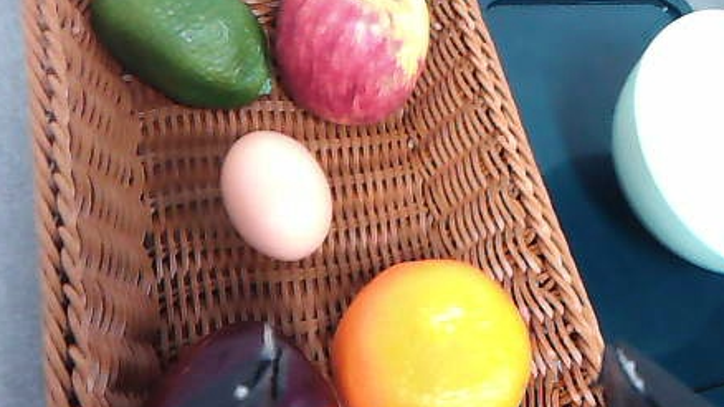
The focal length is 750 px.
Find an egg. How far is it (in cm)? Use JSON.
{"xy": [273, 181], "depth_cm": 31.0}
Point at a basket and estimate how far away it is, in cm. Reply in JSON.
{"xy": [149, 270], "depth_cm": 31.5}
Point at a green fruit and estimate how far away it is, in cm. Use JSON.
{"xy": [167, 22], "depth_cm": 31.8}
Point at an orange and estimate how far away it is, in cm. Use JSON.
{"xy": [432, 353], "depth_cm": 27.4}
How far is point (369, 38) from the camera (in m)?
0.324
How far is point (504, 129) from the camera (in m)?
0.342
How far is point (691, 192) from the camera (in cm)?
41.8
